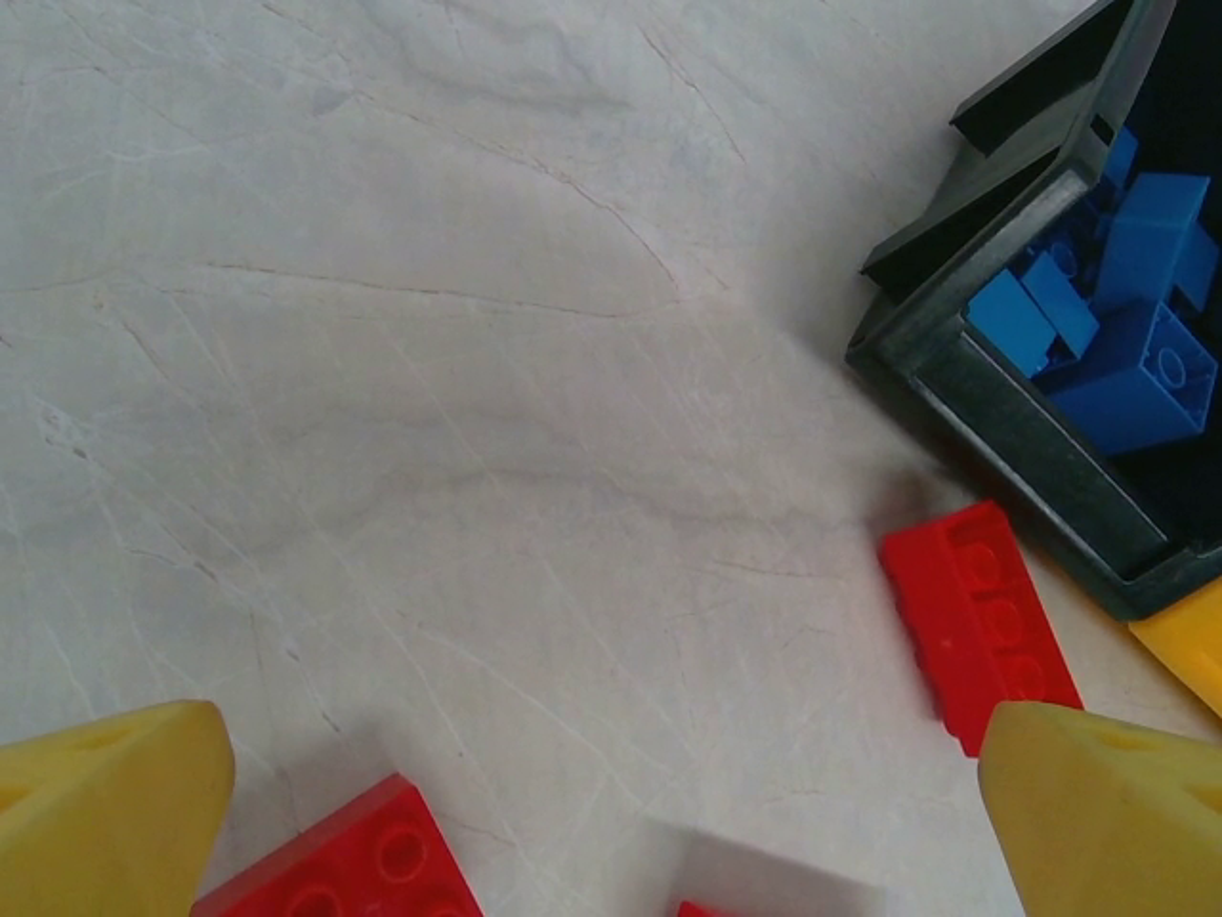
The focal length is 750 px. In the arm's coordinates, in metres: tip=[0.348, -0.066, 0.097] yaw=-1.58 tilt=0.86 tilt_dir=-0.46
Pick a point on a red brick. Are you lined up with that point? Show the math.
Red brick: at (978, 619)
Going straight down, the gripper lands at: (442, 725)
Gap right in the picture: about 0.134 m
Gap up in the picture: about 0.023 m
Picture right, in the arm's axes = (cos(yaw), sin(yaw)) = (cos(-1.58), sin(-1.58)) = (-0.009, -1.000)
Picture up, in the arm's axes = (-sin(yaw), cos(yaw)) = (1.000, -0.009)
Move = gap right * picture right + gap up * picture up = 0.134 * (-0.009, -1.000) + 0.023 * (1.000, -0.009) = (0.022, -0.134) m
New position = tip + move = (0.348, -0.066) + (0.022, -0.134) = (0.370, -0.200) m
Distance to move = sqrt(0.022^2 + (-0.134)^2) = 0.136 m
Lined up (within 0.02 m)? 0.136 >= 0.02, so no
